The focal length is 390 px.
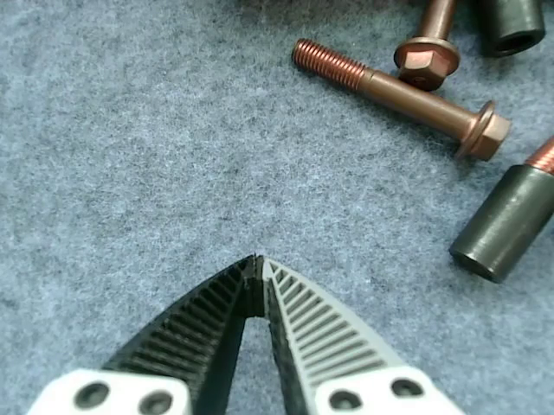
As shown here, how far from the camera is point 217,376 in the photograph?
86 millimetres

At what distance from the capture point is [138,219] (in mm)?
132

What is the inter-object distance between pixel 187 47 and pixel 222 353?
0.325 ft

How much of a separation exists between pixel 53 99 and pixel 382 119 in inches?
4.42

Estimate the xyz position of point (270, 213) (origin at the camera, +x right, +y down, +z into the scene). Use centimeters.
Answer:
(0.0, 0.3, 12.8)

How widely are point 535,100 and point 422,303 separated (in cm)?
7.4

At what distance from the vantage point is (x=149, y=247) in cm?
13.1

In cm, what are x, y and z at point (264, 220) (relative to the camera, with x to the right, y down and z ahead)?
(-0.2, 0.6, 12.8)

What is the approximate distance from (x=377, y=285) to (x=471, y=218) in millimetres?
36

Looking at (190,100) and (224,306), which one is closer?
(224,306)

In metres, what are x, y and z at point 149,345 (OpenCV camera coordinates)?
(-0.027, 0.031, 0.086)

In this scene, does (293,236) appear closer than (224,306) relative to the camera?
No

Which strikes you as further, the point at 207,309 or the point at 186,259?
the point at 186,259

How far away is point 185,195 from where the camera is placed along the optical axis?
0.13 meters

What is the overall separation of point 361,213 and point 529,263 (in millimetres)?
54

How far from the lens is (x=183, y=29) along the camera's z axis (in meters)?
0.13

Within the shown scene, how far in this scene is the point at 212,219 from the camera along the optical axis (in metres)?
0.13

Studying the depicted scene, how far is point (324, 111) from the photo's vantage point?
12.9 cm

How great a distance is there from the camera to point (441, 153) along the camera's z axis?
12.6 centimetres

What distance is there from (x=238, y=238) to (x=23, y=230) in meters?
0.07

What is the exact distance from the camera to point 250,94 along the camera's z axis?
0.430 ft
